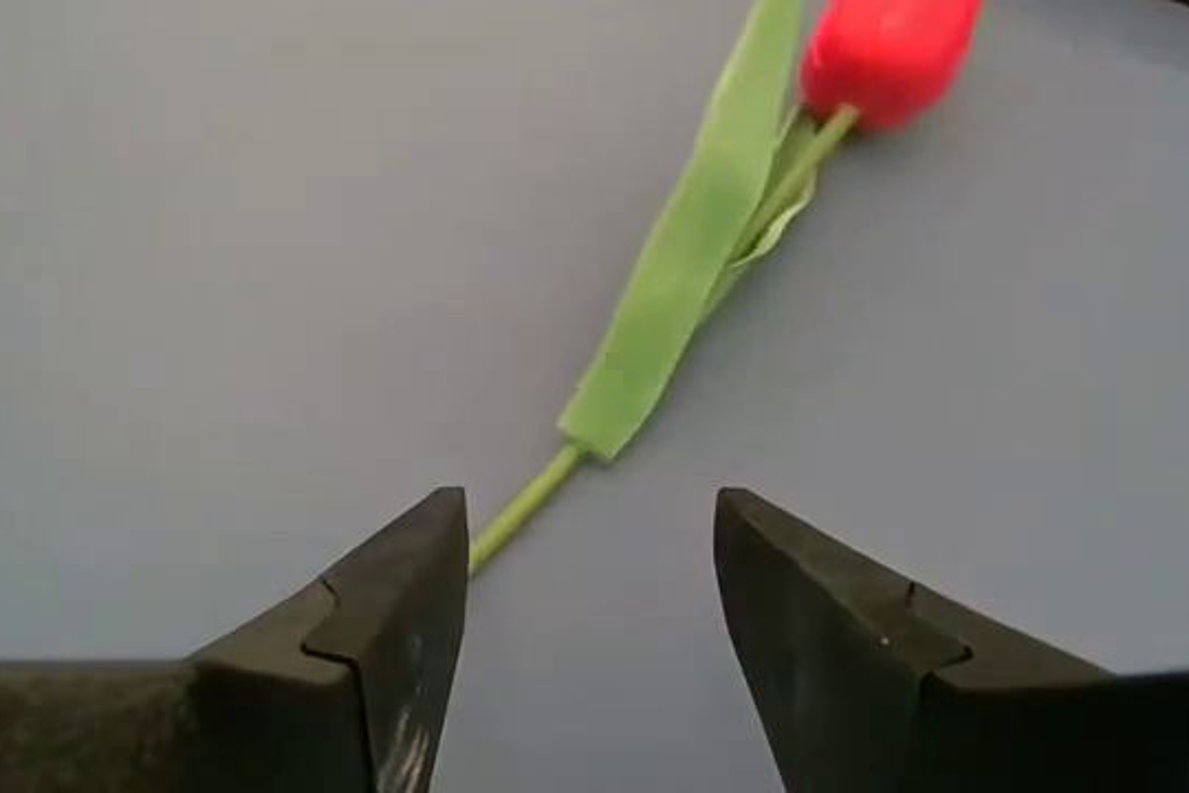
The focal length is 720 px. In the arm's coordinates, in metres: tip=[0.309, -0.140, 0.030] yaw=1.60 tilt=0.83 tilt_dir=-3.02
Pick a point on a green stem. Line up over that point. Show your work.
Green stem: at (525, 505)
Going straight down, the gripper lands at: (598, 571)
Offset right in the picture ≈ -0.015 m
Offset up in the picture ≈ 0.013 m
Picture right, in the arm's axes = (cos(yaw), sin(yaw)) = (cos(1.60), sin(1.60)) = (-0.029, 1.000)
Picture up, in the arm's axes = (-sin(yaw), cos(yaw)) = (-1.000, -0.029)
Move = offset right × picture right + offset up × picture up = -0.015 × (-0.029, 1.000) + 0.013 × (-1.000, -0.029) = (-0.013, -0.015) m
Target = tip + move = (0.309, -0.140) + (-0.013, -0.015) = (0.296, -0.155) m
Distance to move = √((-0.013)² + (-0.015)²) = 0.01985 m
Lined up before the move (within 0.02 m)? 0.01985 < 0.02, so yes
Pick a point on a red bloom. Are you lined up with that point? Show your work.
Red bloom: at (886, 51)
Going straight down, the gripper lands at: (598, 571)
Offset right in the picture ≈ 0.071 m
Offset up in the picture ≈ 0.112 m
Picture right, in the arm's axes = (cos(yaw), sin(yaw)) = (cos(1.60), sin(1.60)) = (-0.029, 1.000)
Picture up, in the arm's axes = (-sin(yaw), cos(yaw)) = (-1.000, -0.029)
Move = offset right × picture right + offset up × picture up = 0.071 × (-0.029, 1.000) + 0.112 × (-1.000, -0.029) = (-0.114, 0.068) m
Target = tip + move = (0.309, -0.140) + (-0.114, 0.068) = (0.195, -0.072) m
Distance to move = √((-0.114)² + 0.068²) = 0.133 m
Lined up (within 0.02 m)? 0.133 ≥ 0.02, so no
